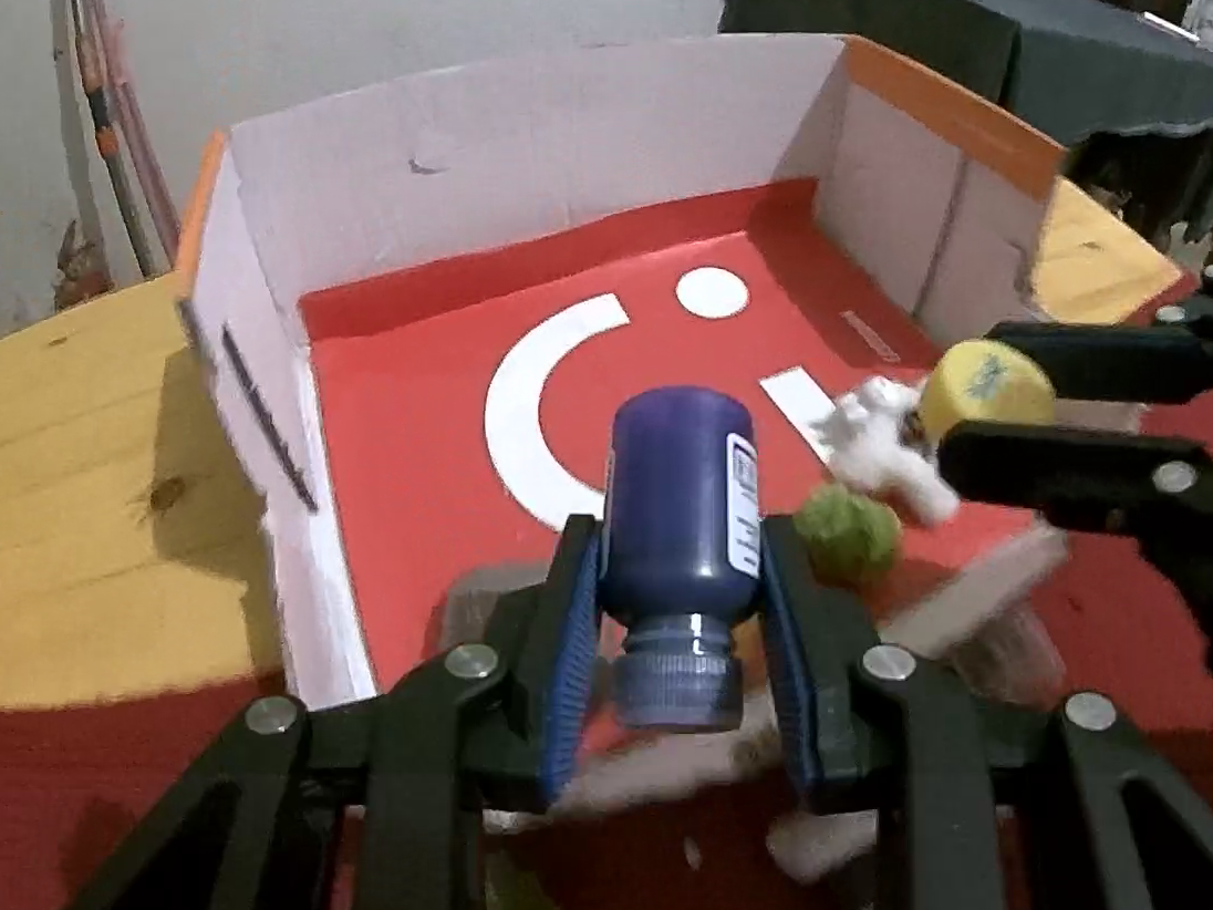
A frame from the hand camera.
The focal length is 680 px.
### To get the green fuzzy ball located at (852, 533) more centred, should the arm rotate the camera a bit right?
Yes

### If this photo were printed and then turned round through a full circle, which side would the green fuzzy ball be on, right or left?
Right

